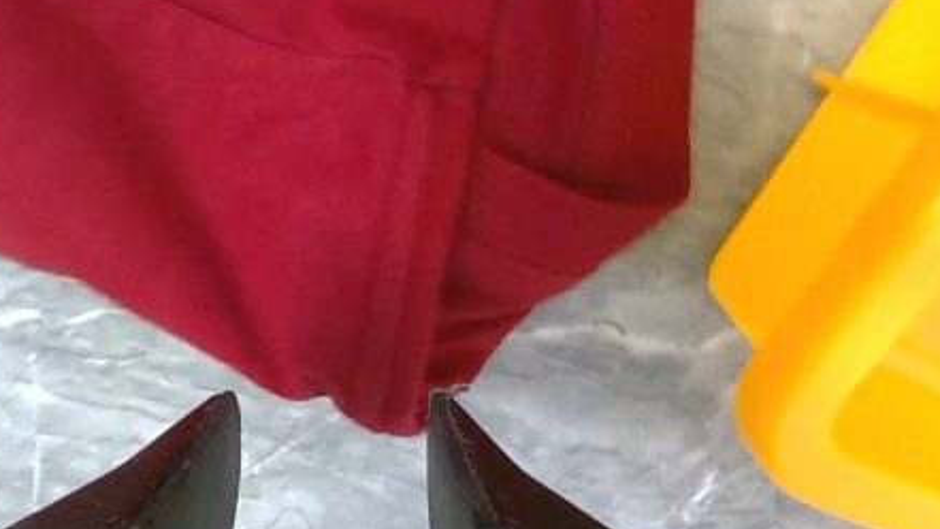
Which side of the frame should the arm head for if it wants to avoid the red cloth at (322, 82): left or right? right
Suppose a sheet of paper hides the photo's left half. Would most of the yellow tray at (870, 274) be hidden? no
